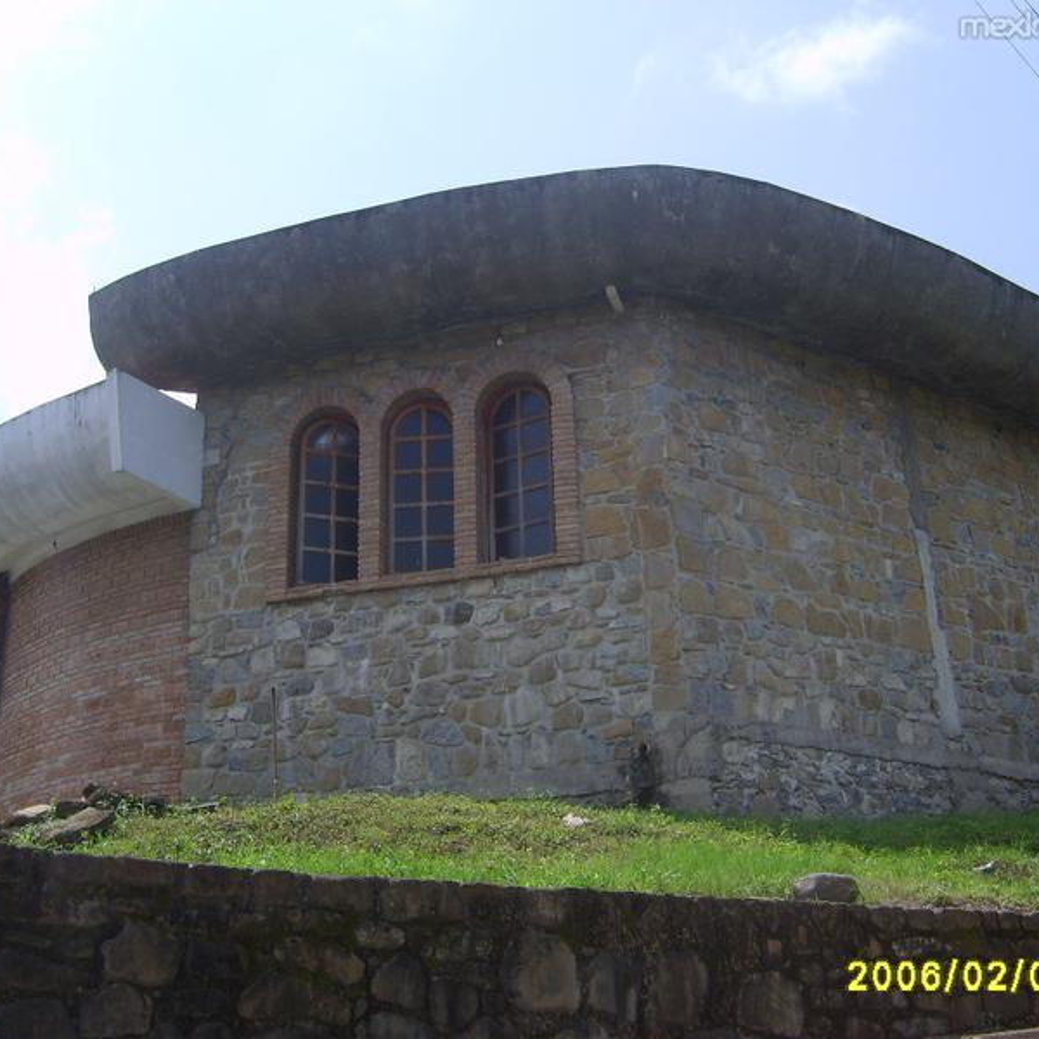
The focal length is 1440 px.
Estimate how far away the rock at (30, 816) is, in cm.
975.0
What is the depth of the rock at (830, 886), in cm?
611.7
